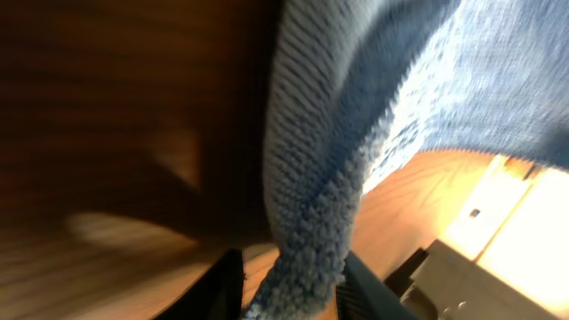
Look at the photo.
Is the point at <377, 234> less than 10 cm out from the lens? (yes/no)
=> no
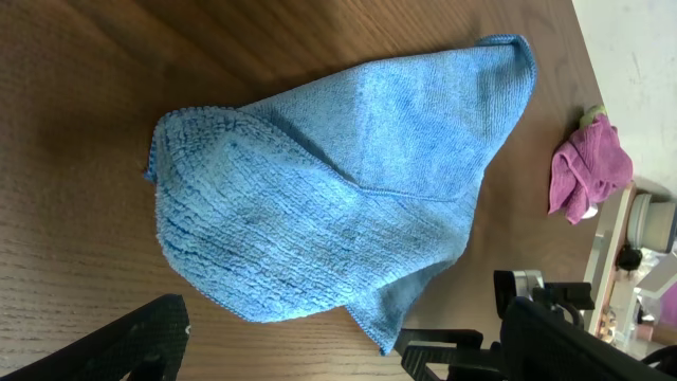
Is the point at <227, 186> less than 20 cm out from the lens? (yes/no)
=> yes
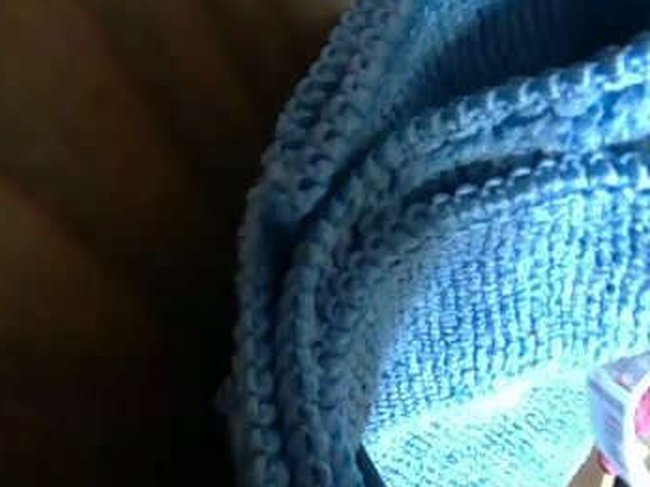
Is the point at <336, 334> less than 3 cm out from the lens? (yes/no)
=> no
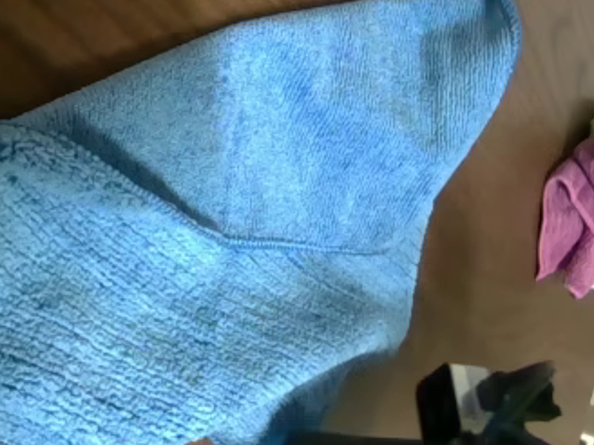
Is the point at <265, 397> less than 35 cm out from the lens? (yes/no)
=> yes
